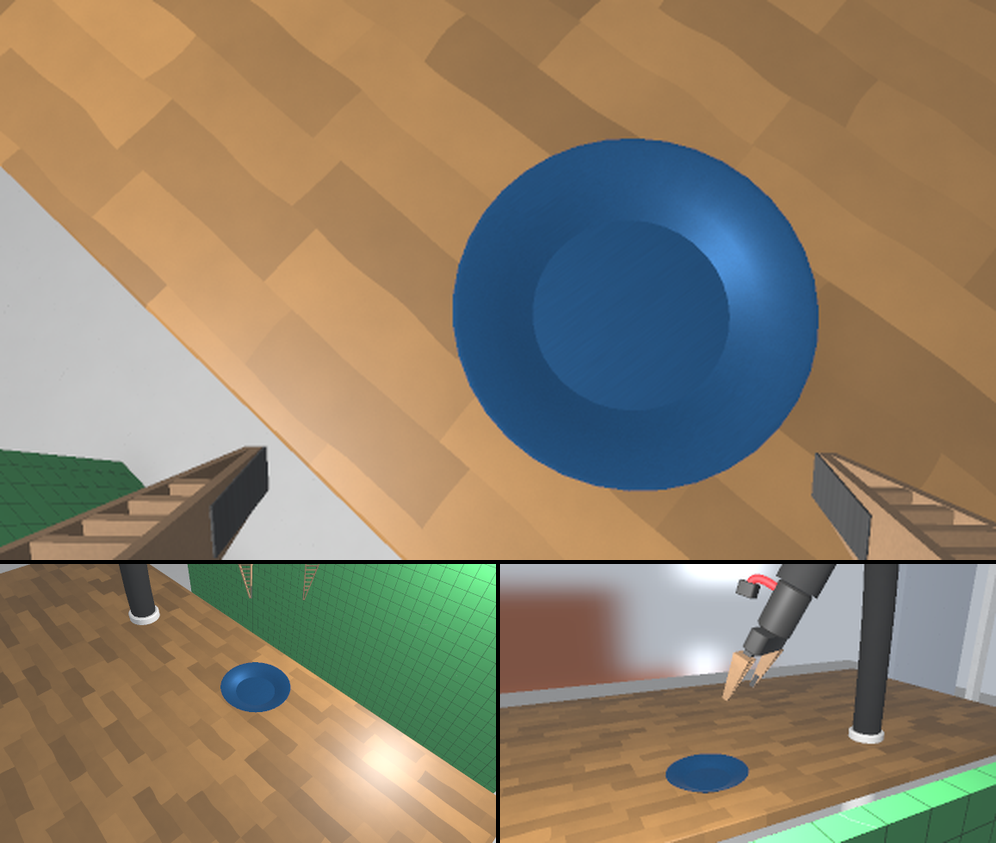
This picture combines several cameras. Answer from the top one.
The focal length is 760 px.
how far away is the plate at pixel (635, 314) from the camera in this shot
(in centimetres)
Estimated at 36.3 cm.
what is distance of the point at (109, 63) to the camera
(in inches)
I'd estimate 17.2 in.
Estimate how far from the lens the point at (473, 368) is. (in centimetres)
It's 34.6 cm away.
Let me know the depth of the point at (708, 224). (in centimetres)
Depth: 36.7 cm.
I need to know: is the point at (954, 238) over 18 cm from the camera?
Yes
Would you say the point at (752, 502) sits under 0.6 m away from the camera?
Yes
